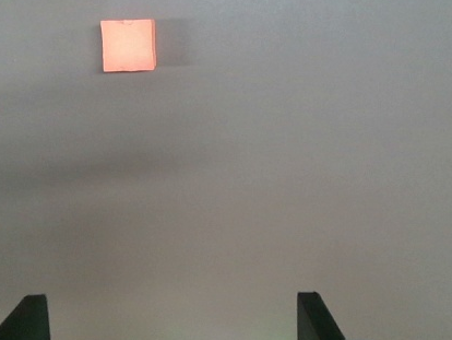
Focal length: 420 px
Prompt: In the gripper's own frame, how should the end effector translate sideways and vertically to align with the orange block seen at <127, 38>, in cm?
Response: Left 7.5 cm / up 14.6 cm

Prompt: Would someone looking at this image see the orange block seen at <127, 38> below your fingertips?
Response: No

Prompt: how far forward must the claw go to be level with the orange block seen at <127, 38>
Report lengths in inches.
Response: 14.4 in

